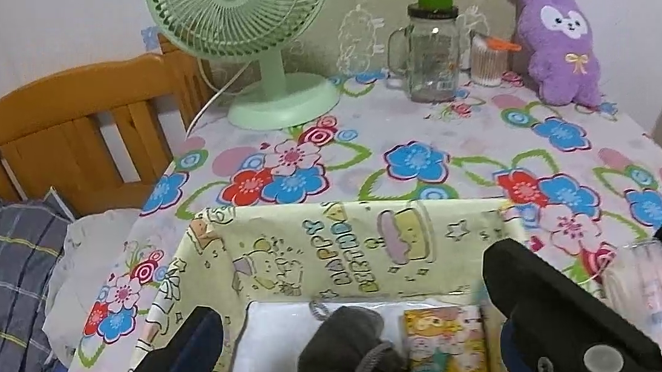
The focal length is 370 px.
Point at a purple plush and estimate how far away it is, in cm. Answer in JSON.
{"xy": [563, 45], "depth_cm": 47.9}
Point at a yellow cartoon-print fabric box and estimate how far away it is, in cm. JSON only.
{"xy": [330, 252], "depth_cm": 23.0}
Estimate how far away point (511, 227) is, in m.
0.196
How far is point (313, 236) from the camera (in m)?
0.223
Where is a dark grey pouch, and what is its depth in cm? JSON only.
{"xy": [348, 354], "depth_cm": 20.0}
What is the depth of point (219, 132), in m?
0.510
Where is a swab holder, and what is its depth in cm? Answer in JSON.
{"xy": [488, 58], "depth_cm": 54.0}
